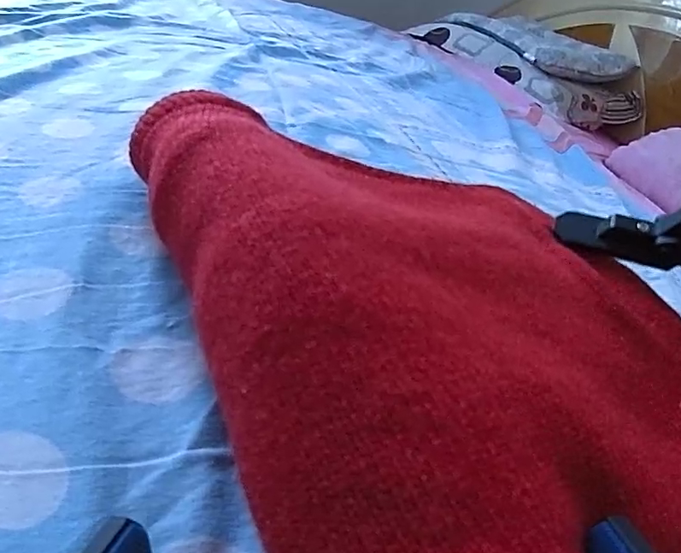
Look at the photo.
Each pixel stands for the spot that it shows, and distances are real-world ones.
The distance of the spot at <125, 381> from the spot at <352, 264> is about 7 centimeters.
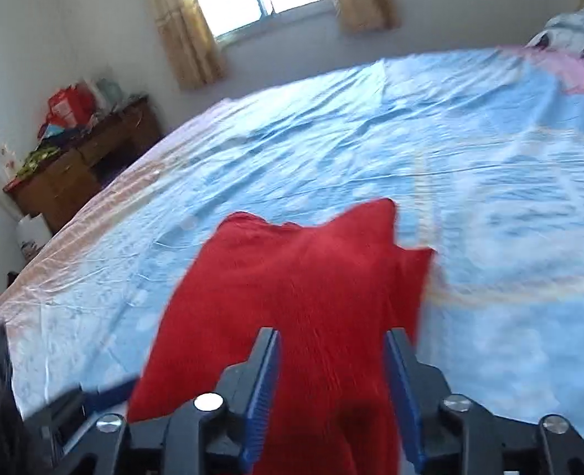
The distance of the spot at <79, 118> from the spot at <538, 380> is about 271 centimeters.
